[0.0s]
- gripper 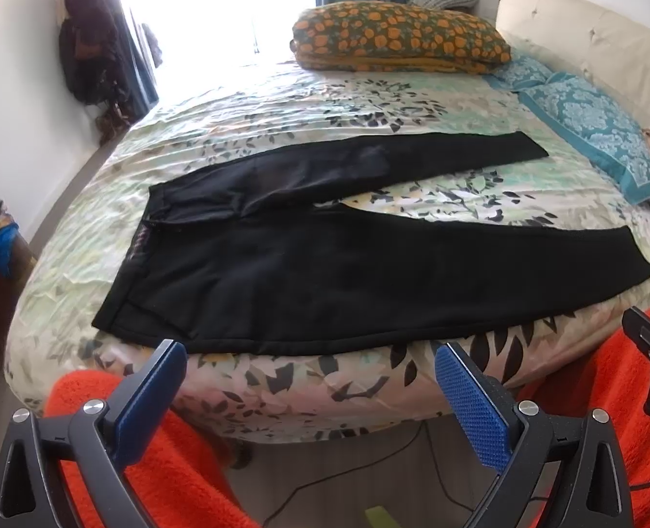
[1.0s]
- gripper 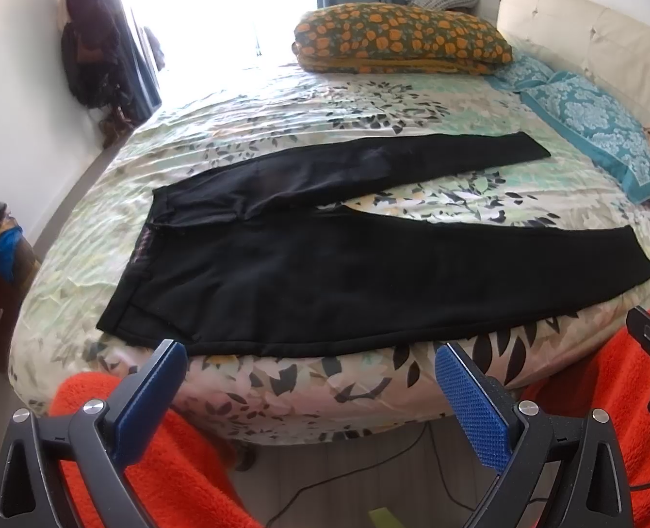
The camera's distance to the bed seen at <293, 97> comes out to 865 mm.
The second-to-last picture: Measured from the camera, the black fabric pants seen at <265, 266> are 368 mm away.
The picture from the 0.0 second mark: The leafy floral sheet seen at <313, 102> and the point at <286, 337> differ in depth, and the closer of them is the point at <286, 337>.
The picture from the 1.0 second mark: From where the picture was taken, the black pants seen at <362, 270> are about 365 mm away.
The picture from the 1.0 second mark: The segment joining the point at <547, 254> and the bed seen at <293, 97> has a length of 849 mm.
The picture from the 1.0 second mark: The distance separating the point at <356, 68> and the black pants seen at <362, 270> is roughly 1036 mm.
